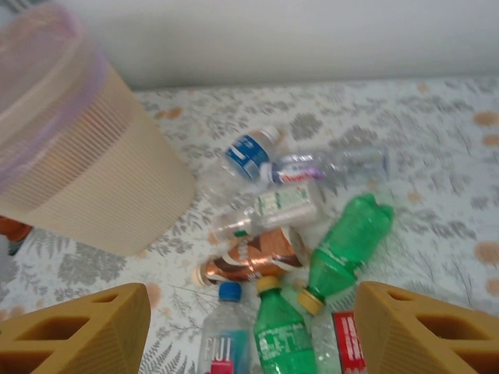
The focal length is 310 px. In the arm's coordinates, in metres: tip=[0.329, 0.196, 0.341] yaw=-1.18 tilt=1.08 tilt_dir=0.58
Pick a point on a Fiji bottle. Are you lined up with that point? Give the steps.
Fiji bottle: at (226, 343)
Where the gripper would land if lowered vertically: (343, 361)
Error right in the picture ≈ -0.128 m
Error up in the picture ≈ 0.022 m
Picture right, in the arm's axes = (cos(yaw), sin(yaw)) = (cos(-1.18), sin(-1.18)) = (0.381, -0.925)
Picture up, in the arm's axes = (-sin(yaw), cos(yaw)) = (0.925, 0.381)
Move = error right × picture right + error up × picture up = -0.128 × (0.381, -0.925) + 0.022 × (0.925, 0.381) = (-0.028, 0.127) m
New position = tip + move = (0.329, 0.196) + (-0.028, 0.127) = (0.301, 0.323) m
Length of the move = √((-0.028)² + 0.127²) = 0.130 m
Lined up (within 0.02 m)? 0.130 ≥ 0.02, so no
